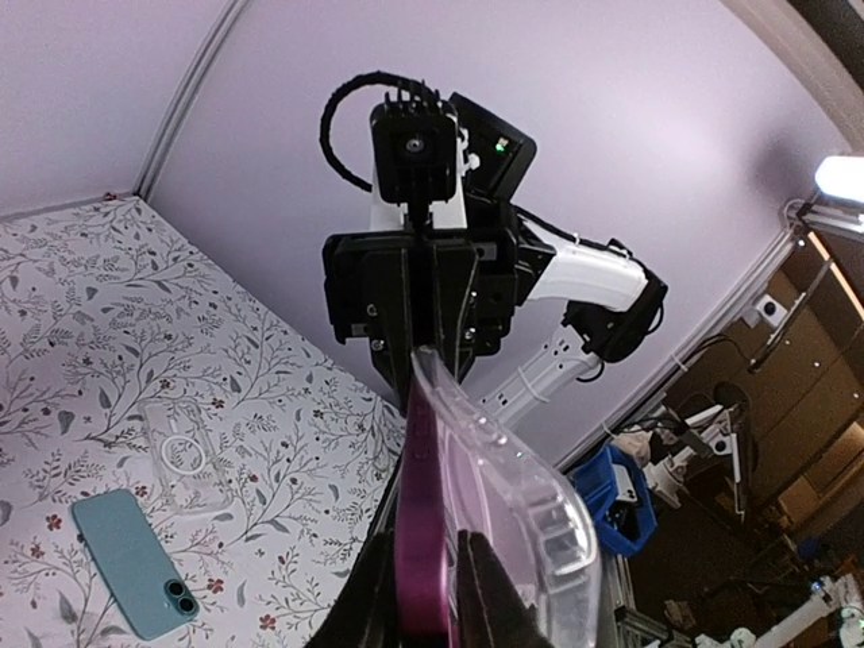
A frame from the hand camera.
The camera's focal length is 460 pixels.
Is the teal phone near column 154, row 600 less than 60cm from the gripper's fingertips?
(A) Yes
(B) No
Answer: (A)
